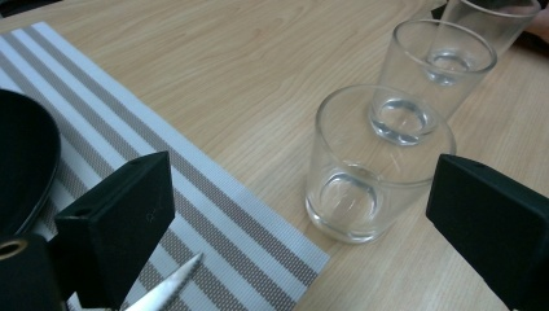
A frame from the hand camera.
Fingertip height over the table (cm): 9.8
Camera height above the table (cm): 19.2
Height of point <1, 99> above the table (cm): 2.4
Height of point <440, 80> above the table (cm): 7.6
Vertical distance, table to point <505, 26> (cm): 7.4
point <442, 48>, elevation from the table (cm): 6.5
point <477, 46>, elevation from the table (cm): 7.9
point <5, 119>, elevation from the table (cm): 1.6
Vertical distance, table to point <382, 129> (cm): 5.4
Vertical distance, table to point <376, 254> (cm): 0.0
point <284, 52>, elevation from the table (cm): 0.0
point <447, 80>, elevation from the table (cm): 7.7
